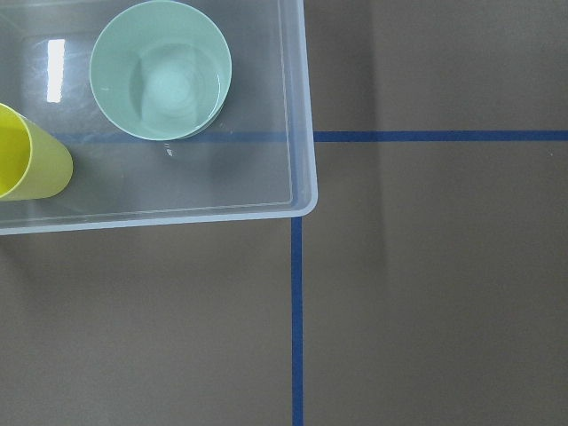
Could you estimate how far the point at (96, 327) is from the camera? approximately 38 centimetres
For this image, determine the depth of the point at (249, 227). approximately 39 centimetres
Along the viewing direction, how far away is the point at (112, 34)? approximately 36 centimetres
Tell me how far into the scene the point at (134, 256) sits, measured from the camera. approximately 39 centimetres
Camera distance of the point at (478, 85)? approximately 40 centimetres
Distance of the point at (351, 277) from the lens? approximately 39 centimetres
